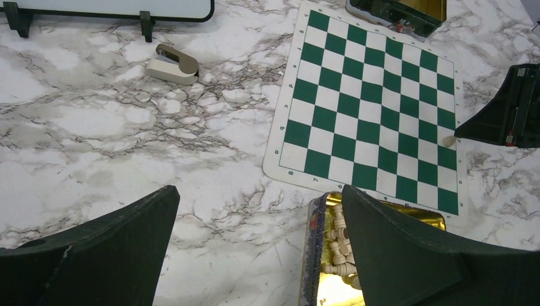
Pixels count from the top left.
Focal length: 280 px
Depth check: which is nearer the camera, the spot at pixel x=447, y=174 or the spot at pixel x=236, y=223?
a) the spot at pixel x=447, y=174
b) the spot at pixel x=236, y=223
b) the spot at pixel x=236, y=223
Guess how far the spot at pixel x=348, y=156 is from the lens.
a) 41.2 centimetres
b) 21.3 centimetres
a) 41.2 centimetres
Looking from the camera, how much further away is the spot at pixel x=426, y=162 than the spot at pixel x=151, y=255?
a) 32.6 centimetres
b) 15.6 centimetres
a) 32.6 centimetres
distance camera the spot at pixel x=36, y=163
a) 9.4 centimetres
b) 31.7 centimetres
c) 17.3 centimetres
b) 31.7 centimetres
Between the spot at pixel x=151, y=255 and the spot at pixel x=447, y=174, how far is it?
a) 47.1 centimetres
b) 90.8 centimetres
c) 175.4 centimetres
a) 47.1 centimetres
